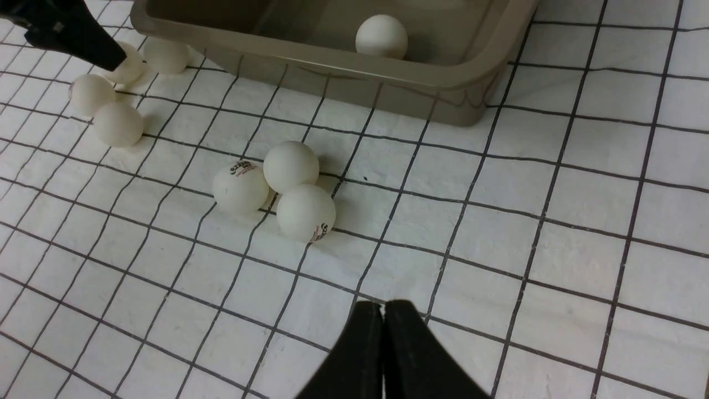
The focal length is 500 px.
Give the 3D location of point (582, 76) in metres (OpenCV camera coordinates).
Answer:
(0.150, -0.091, 0.349)

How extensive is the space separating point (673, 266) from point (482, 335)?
0.363 feet

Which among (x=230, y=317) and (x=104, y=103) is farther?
(x=104, y=103)

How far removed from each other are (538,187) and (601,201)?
3.8 centimetres

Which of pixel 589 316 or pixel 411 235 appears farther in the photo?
pixel 411 235

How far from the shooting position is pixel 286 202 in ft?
1.101

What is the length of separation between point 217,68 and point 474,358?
34.7 cm

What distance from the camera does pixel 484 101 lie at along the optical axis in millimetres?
338

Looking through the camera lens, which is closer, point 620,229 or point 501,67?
point 501,67

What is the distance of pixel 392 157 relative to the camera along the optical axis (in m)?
0.367

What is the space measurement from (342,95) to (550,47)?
0.157 meters

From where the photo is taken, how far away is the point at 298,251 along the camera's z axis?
1.162ft

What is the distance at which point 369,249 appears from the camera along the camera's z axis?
338 millimetres

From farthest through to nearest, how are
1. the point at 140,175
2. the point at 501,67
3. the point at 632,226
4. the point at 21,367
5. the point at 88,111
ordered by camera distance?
the point at 88,111 → the point at 140,175 → the point at 21,367 → the point at 632,226 → the point at 501,67

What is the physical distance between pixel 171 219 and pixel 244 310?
0.110m

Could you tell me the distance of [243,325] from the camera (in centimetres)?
34.3

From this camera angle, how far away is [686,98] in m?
0.320

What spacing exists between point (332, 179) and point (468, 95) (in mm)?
121

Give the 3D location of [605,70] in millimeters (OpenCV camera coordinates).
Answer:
(164, -94, 346)

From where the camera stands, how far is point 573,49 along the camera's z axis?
362 millimetres

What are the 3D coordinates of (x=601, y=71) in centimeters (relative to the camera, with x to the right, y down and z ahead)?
(16.2, -9.4, 34.7)

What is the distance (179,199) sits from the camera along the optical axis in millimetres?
410

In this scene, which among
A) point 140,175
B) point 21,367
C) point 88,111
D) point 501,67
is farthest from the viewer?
point 88,111
